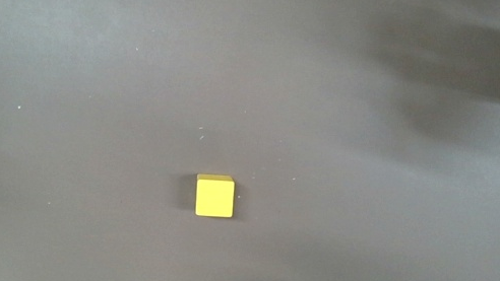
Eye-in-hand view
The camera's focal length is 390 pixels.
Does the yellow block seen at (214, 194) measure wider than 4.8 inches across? no
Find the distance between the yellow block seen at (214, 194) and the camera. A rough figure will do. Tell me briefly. I'd say 21 inches.
